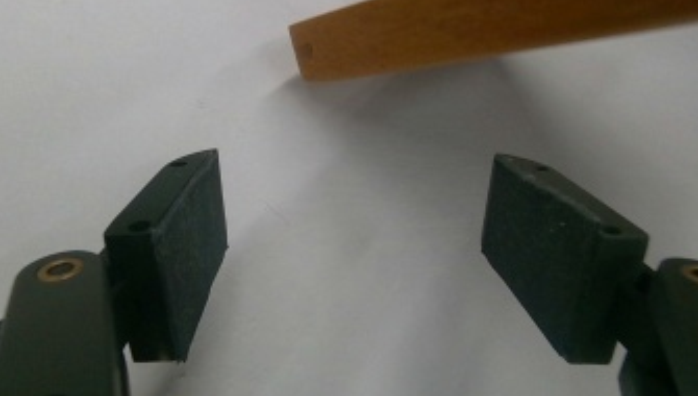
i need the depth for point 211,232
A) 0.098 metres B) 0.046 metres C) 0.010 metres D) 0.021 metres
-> A
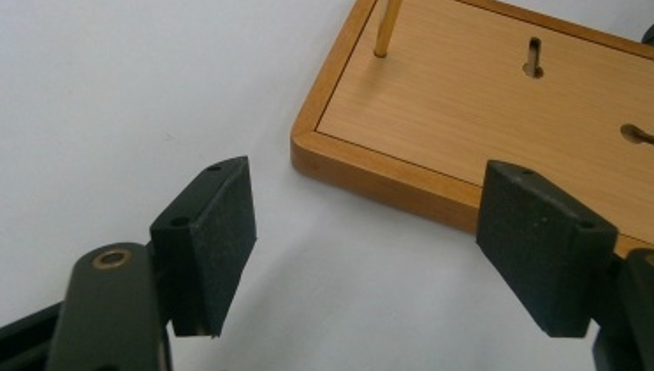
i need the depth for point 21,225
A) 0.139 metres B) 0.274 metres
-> A
